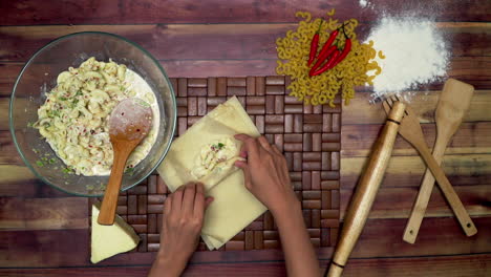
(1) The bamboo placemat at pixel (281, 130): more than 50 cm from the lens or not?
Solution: Yes
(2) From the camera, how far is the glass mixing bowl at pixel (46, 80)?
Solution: 98.2 cm
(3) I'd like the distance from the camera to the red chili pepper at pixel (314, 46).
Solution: 103.0 cm
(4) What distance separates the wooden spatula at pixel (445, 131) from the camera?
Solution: 106.4 cm
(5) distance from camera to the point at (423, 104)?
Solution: 107.4 cm
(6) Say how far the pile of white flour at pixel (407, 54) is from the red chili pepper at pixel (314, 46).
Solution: 17.8 cm
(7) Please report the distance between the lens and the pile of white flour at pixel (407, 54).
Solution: 106.9 cm
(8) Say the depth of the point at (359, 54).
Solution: 104.6 cm
